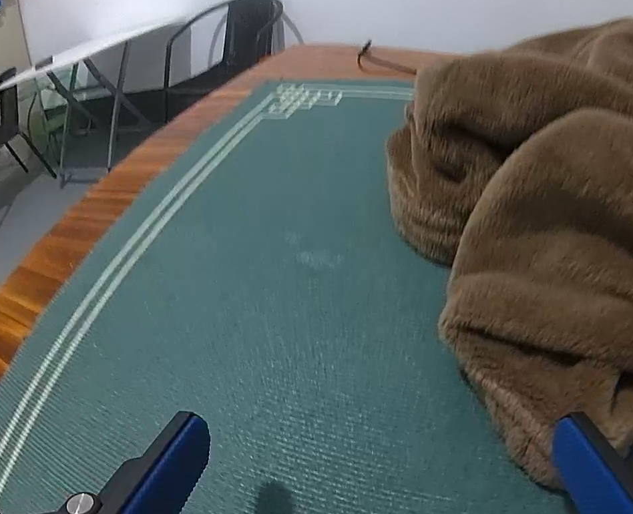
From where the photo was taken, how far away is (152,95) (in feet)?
7.02

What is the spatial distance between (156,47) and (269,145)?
83.45 inches

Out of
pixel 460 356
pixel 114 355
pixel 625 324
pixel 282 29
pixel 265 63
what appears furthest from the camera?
pixel 282 29

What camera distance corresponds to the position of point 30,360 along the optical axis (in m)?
0.18

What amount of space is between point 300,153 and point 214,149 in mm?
76

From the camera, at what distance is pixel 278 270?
211 millimetres

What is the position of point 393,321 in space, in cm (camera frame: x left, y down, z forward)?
(-3.4, 2.9, 18.0)

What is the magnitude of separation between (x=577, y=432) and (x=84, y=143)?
9.582 feet

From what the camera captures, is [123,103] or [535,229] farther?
[123,103]

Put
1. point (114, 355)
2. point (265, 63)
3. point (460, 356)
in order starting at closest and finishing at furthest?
1. point (460, 356)
2. point (114, 355)
3. point (265, 63)

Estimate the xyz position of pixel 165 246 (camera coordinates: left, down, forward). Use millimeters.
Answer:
(91, -7, 235)

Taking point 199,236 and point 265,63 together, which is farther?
point 265,63

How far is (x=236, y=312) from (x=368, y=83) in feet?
1.09

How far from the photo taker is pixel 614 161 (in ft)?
0.36

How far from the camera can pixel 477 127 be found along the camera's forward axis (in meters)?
0.17

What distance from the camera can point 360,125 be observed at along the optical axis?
335mm

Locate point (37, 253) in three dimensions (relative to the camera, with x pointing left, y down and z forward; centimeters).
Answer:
(21.0, -0.8, 25.5)

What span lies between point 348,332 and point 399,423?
0.05 m

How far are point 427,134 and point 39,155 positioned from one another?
8.716 ft

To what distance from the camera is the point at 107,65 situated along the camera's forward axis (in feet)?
6.06

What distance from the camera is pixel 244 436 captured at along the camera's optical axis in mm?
145

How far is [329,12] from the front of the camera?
1.69 metres

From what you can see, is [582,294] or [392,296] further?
[392,296]
